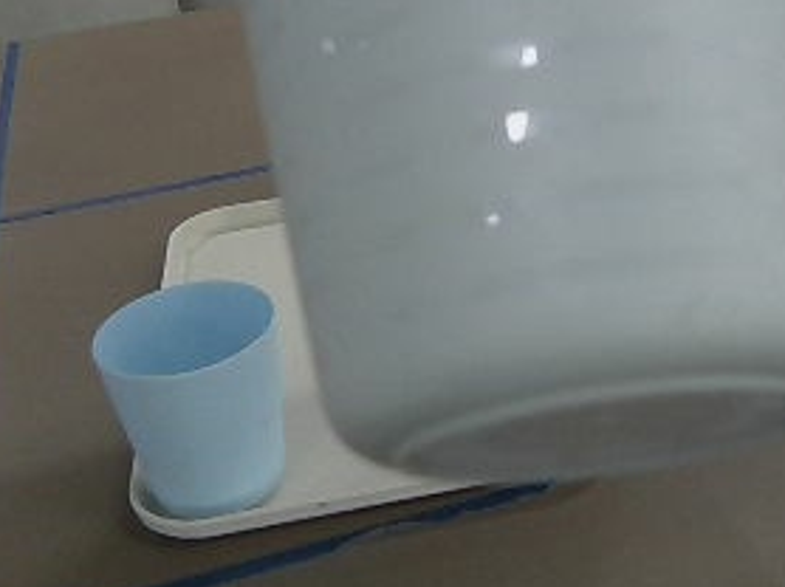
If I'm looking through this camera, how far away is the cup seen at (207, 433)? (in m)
It's roughly 0.543 m from the lens.

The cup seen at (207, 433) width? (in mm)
Probably around 66 mm.

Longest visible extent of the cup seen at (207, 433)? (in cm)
Maybe 10.0 cm.

